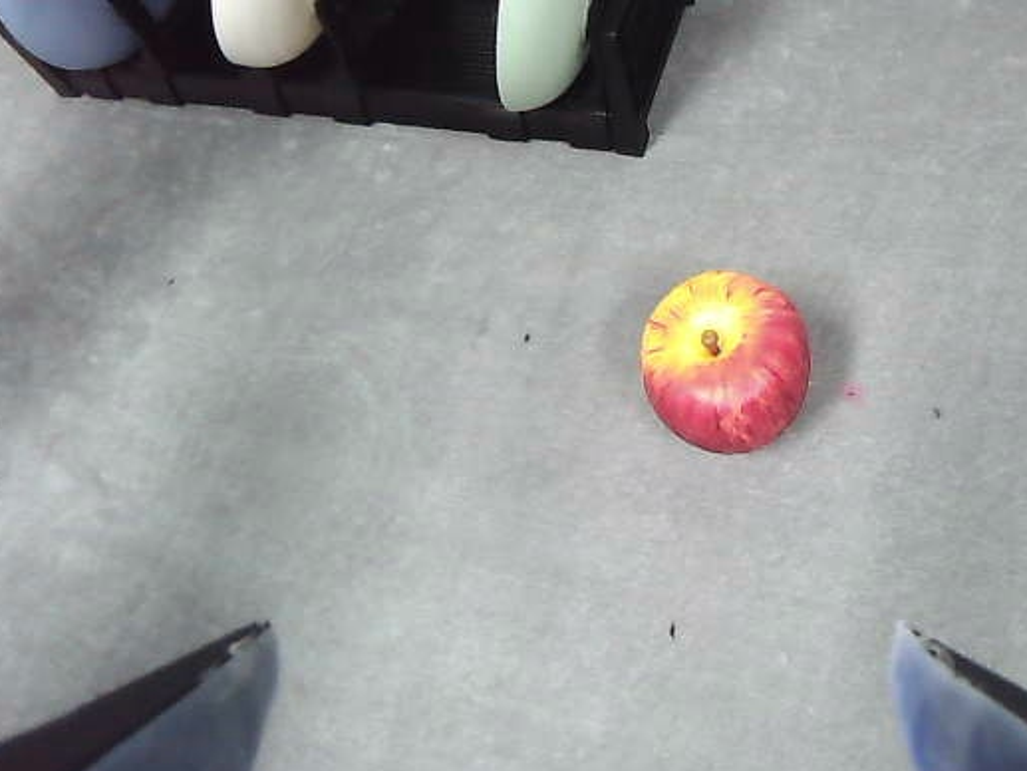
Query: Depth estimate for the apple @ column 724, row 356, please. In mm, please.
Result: Roughly 352 millimeters
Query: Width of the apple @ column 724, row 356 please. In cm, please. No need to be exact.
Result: Roughly 7 centimeters
